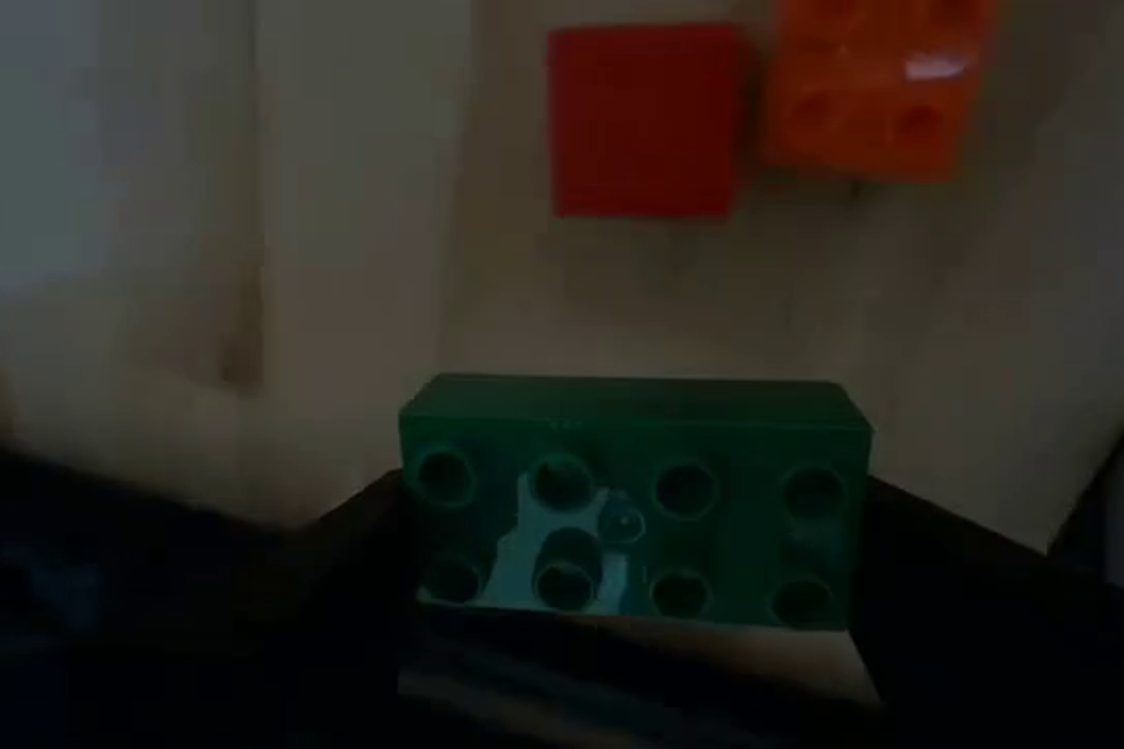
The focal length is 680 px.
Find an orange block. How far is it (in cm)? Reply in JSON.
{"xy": [873, 84], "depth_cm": 10.6}
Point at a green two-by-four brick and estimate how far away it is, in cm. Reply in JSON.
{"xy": [640, 500], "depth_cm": 8.7}
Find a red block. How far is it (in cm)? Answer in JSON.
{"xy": [650, 119], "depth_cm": 11.0}
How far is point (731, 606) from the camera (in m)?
0.091
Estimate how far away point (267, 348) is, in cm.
18.2
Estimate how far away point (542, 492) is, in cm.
8.8
